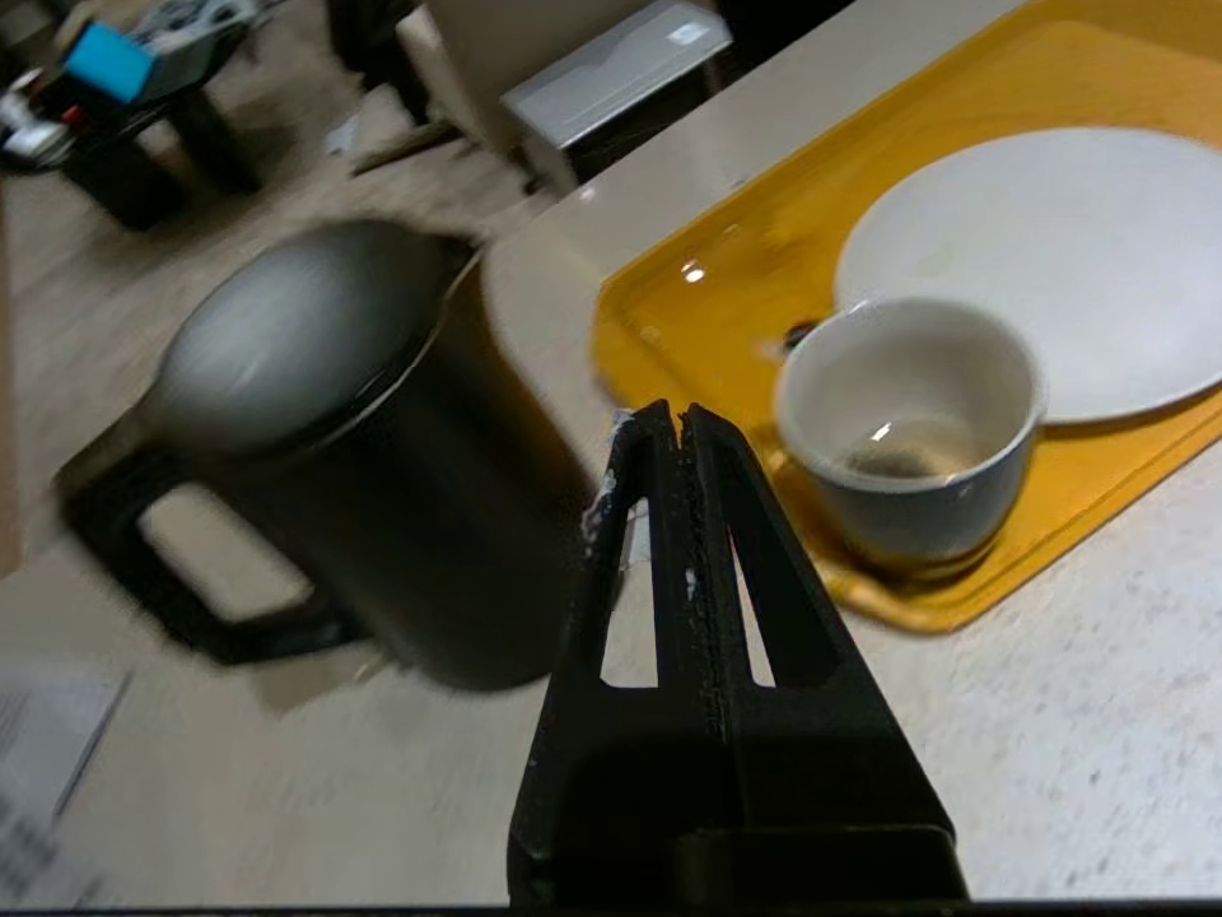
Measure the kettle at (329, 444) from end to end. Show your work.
Physical size ≈ 18.3 cm
Edges: (115, 423), (584, 471)
Size in pixels = √((584 − 115)² + (471 − 423)²) = 471 px
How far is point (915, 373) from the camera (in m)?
0.348
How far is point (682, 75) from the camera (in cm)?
174.6
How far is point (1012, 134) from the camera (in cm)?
47.4
